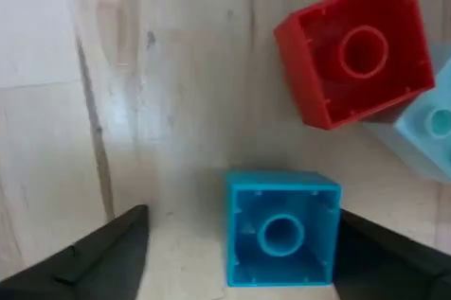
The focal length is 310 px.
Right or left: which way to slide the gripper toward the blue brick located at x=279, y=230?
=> right
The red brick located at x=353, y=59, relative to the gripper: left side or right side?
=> right
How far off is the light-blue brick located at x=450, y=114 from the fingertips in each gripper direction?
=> 5.8 centimetres right, then 4.0 centimetres up, then 0.9 centimetres back
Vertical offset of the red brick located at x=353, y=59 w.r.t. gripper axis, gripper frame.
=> 5.4 centimetres up
